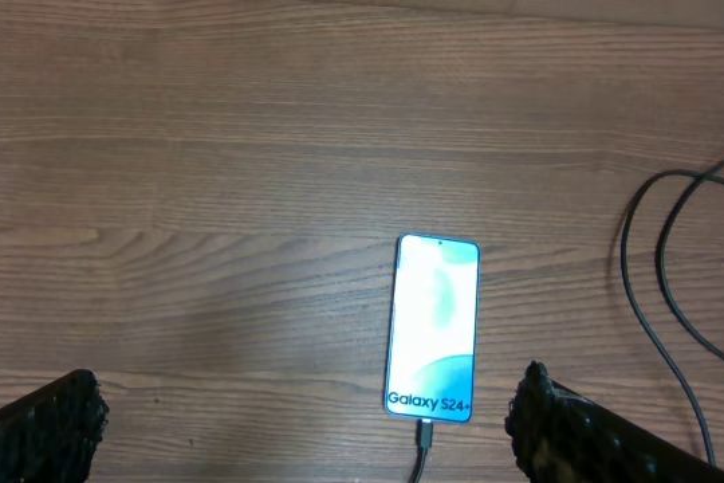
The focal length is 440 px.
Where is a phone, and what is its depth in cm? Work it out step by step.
Pixel: (437, 274)
Endpoints: (427, 417), (442, 238)
Span in pixels = sqrt((442 - 427)**2 + (417 - 238)**2) = 180 px
Physical span ~ 15.6 cm
Distance = focal length * physical span / span in pixels = 440 * 15.6 / 180 = 38.1 cm
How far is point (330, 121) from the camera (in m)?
0.428
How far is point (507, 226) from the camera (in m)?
0.416
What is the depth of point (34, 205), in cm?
39.2
